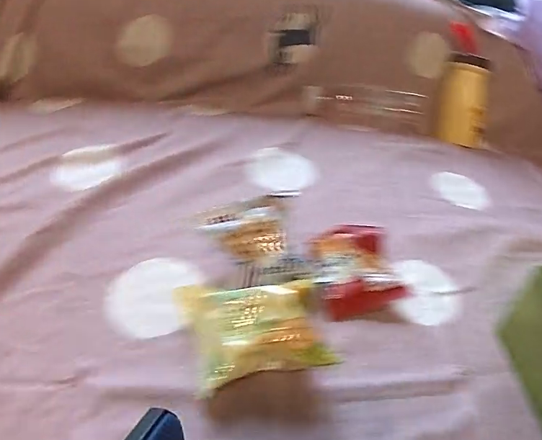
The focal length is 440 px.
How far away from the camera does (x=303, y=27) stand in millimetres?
553

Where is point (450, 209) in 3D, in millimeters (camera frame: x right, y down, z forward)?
(182, -14, 427)

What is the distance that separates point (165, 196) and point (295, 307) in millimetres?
183

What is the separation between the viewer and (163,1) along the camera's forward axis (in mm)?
522

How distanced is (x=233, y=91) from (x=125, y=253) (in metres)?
0.324

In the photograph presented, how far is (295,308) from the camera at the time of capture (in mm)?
245

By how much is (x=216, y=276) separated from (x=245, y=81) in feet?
1.116

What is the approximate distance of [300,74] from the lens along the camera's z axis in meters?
0.573

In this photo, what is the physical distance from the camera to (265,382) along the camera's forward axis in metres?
0.250

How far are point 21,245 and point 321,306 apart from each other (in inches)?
9.27

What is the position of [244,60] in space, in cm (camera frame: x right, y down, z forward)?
(-4.2, -21.1, 56.2)

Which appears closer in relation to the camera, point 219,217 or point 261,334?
point 261,334

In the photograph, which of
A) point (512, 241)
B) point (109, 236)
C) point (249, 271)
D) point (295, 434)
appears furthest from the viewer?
point (512, 241)

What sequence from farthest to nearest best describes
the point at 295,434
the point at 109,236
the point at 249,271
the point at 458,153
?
the point at 458,153 → the point at 109,236 → the point at 249,271 → the point at 295,434

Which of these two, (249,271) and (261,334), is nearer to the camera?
(261,334)

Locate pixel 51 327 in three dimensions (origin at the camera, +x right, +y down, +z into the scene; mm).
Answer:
(-148, 63, 260)

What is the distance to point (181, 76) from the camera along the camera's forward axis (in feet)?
1.838

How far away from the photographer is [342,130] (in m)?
0.535

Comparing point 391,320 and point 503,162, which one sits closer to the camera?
point 391,320

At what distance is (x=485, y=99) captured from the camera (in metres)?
0.584

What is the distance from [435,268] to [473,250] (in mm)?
57

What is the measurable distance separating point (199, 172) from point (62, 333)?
20.1 cm

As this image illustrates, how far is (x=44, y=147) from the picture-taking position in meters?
0.413
